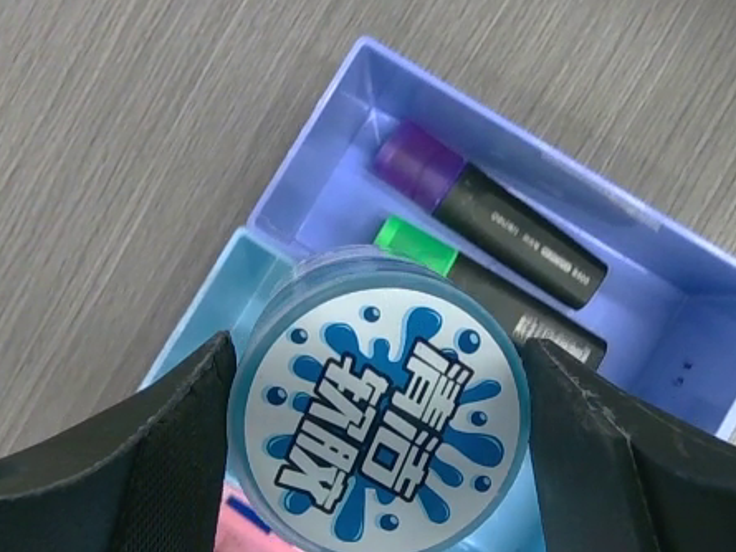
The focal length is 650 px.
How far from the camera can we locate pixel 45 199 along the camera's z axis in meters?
0.293

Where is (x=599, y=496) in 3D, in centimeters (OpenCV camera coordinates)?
(3.5, 3.3, 9.5)

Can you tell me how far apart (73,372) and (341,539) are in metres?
0.201

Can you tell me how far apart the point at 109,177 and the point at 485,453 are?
223 millimetres

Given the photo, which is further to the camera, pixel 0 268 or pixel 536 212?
pixel 0 268

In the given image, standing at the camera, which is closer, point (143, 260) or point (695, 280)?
point (695, 280)

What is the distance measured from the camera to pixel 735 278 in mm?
213

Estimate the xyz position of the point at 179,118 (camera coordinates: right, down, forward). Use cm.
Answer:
(-8.2, -6.9, 28.8)

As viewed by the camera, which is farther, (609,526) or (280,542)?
(280,542)

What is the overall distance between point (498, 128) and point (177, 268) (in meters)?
0.155

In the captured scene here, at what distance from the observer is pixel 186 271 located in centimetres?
28.9

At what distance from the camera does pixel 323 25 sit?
283mm

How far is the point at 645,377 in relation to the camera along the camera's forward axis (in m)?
0.266

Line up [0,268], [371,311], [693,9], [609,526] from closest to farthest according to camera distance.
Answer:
[609,526] < [371,311] < [693,9] < [0,268]

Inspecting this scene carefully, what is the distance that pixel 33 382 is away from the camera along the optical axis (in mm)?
295

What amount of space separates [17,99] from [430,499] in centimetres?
26.3

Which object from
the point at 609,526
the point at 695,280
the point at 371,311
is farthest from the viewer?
the point at 695,280

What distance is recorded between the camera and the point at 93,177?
29.1 centimetres

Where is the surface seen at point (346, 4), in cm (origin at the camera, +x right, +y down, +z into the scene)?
(-0.9, -11.9, 28.2)

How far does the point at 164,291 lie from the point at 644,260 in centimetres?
20.4

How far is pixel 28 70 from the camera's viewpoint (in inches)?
11.55

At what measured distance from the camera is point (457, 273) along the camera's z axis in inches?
10.25

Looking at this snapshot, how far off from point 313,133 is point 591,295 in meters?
0.130
